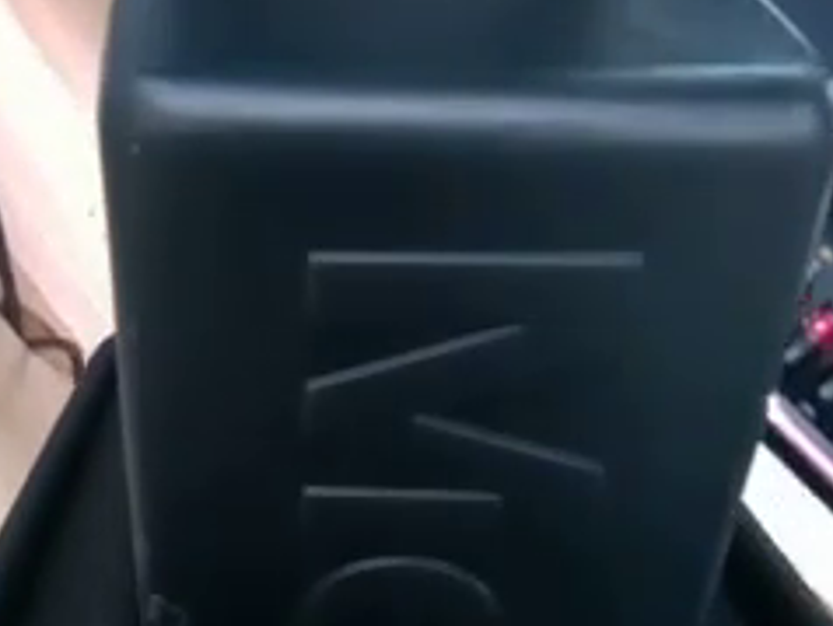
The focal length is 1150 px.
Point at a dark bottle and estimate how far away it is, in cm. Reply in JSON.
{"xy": [477, 120], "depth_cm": 5.4}
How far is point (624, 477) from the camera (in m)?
0.065
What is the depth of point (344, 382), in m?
0.062
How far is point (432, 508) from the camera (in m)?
0.066
